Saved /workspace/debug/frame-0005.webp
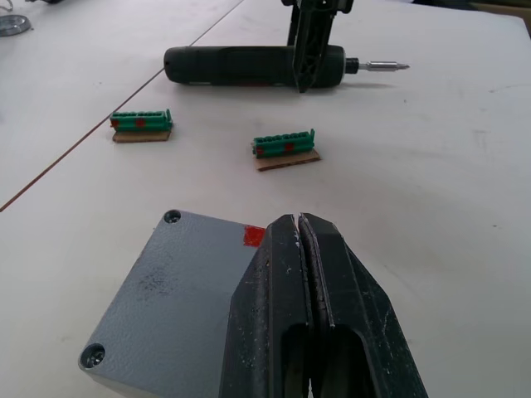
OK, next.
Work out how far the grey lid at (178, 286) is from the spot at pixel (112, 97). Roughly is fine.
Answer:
About 26 cm.
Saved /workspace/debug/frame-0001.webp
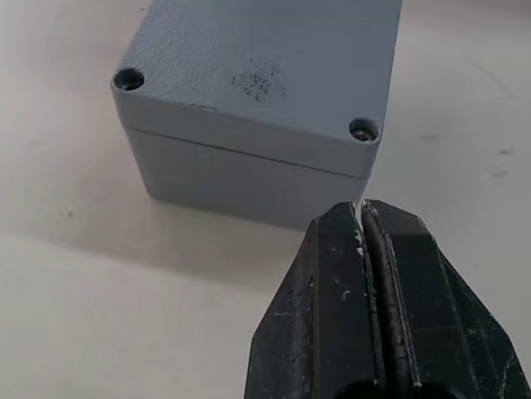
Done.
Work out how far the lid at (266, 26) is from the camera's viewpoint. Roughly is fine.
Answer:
About 15 cm.
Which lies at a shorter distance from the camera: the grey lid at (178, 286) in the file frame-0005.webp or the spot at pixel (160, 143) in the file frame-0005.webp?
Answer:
The grey lid at (178, 286) in the file frame-0005.webp.
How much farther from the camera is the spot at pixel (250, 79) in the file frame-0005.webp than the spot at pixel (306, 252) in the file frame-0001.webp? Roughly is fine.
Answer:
24 cm.
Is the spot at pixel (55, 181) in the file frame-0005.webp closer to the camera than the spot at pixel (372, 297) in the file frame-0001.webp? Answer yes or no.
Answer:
No.
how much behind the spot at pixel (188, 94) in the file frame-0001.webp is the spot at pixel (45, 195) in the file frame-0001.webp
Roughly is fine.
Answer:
About 5 cm.
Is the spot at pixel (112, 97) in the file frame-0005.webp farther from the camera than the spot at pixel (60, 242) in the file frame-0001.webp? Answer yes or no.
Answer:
Yes.
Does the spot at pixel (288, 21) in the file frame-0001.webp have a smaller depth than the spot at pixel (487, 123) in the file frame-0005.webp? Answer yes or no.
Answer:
Yes.
